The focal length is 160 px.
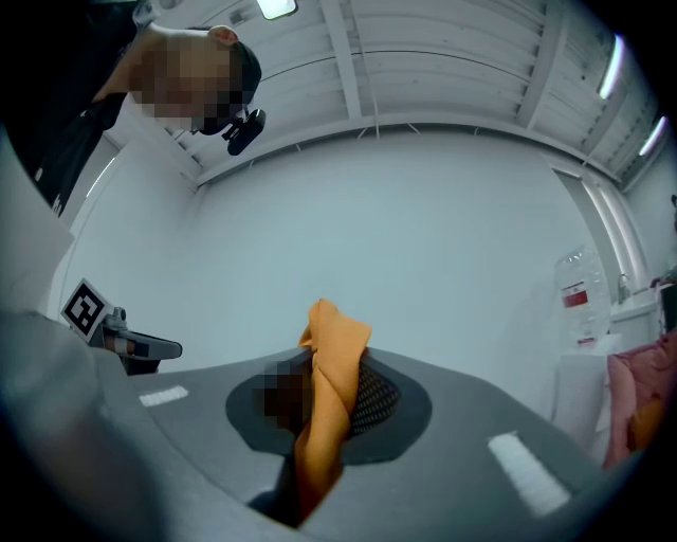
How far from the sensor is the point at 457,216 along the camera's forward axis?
2.489ft

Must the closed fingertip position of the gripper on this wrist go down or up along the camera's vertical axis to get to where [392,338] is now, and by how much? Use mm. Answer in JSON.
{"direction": "down", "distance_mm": 250}

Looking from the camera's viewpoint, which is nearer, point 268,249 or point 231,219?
point 268,249

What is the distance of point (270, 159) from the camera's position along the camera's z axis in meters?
1.335

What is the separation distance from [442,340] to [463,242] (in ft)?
1.658

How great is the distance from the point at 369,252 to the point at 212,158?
6.504 ft

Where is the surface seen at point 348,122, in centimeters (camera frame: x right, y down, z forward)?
(8.2, -117.5, 100.7)

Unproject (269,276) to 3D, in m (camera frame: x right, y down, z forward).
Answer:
(-0.403, 0.043, 0.890)

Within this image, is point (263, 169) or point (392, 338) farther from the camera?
point (263, 169)

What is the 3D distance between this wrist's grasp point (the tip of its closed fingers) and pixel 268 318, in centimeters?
82.3

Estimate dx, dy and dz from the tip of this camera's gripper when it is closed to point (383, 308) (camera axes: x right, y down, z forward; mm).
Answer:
(214, 126, 600)

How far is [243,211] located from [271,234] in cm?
43.5

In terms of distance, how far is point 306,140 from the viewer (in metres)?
1.159

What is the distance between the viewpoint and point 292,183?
1.116 metres

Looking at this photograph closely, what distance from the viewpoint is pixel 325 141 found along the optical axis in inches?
48.71

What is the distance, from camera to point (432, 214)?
0.798 metres

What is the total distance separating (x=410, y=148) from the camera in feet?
3.281

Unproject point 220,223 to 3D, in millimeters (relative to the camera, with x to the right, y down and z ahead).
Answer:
(-1019, -396, 1176)

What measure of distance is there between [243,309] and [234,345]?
0.734ft

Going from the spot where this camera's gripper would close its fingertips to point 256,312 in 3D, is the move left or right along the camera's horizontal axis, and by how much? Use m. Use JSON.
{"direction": "left", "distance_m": 0.456}

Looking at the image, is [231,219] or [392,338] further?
[231,219]

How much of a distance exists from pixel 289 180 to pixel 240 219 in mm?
494

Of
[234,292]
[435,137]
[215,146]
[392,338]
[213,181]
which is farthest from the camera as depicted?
[213,181]

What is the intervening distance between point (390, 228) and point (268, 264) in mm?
740

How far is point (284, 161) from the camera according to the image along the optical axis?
126.1 cm

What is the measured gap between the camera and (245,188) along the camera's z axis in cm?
125.4

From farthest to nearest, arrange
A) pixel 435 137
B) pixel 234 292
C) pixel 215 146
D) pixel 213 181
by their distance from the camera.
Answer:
pixel 213 181 → pixel 215 146 → pixel 435 137 → pixel 234 292
